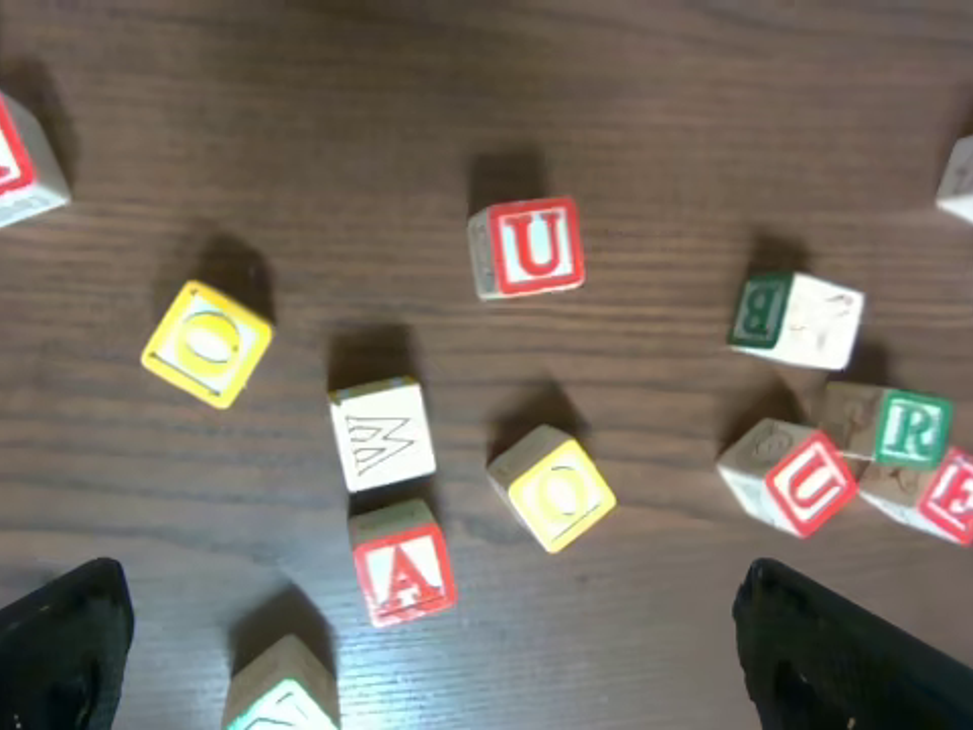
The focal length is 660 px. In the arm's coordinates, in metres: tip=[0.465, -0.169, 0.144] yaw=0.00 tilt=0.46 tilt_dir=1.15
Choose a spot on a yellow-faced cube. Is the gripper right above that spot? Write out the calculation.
Yellow-faced cube: pixel (211, 337)
Where the gripper would land: (349, 456)
Gap right in the image ≈ -0.042 m
Gap up in the image ≈ 0.037 m
Image right, in the arm's axes = (cos(yaw), sin(yaw)) = (cos(0.00), sin(0.00)) = (1.000, 0.000)
Image up, in the arm's axes = (-sin(yaw), cos(yaw)) = (0.000, 1.000)
Move = gap right × image right + gap up × image up = -0.042 × (1.000, 0.000) + 0.037 × (0.000, 1.000) = (-0.042, 0.037) m
New position = tip + move = (0.465, -0.169) + (-0.042, 0.037) = (0.423, -0.132) m
Distance to move = √((-0.042)² + 0.037²) = 0.056 m
Lined up (within 0.02 m)? 0.056 ≥ 0.02, so no
